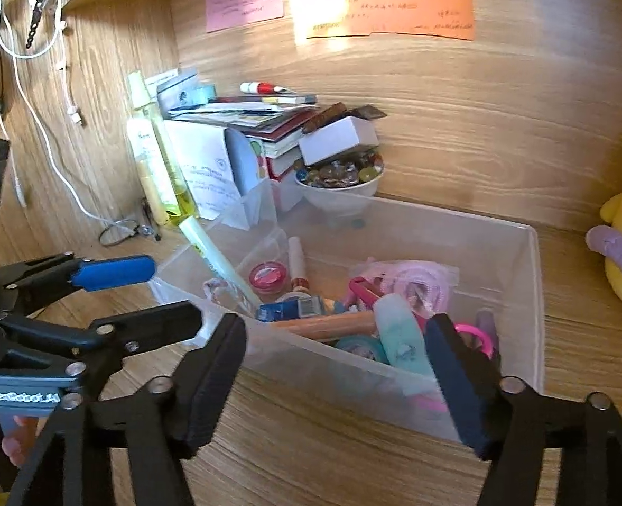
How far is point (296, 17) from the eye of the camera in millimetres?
339

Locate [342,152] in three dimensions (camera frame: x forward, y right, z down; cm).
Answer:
(34.8, 3.4, -11.1)

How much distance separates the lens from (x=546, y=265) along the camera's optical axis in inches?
11.02

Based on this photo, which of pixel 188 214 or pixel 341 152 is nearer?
pixel 341 152

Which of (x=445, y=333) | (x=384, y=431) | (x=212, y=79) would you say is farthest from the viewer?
(x=212, y=79)

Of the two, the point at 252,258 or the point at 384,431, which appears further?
the point at 252,258

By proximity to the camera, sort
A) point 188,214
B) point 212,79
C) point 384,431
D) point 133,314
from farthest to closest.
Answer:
point 212,79
point 188,214
point 384,431
point 133,314

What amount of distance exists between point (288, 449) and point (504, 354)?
163mm

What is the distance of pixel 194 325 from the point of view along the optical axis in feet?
0.47

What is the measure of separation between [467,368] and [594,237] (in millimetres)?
278

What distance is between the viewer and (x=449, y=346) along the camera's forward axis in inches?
3.47

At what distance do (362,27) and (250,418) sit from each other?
0.41 m

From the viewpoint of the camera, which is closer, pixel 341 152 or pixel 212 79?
pixel 341 152

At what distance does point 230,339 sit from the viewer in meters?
0.10

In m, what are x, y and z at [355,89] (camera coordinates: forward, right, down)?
(0.366, 0.054, -0.202)

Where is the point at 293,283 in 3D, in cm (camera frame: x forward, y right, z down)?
(28.7, -1.5, 2.7)

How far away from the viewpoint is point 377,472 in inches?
6.50

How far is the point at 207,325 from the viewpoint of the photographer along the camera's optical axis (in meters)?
0.22

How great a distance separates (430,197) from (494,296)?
17.8cm

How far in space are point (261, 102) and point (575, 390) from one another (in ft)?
1.40

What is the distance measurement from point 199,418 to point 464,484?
0.17 metres

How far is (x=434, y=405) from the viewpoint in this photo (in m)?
0.15

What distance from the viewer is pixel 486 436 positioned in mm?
57
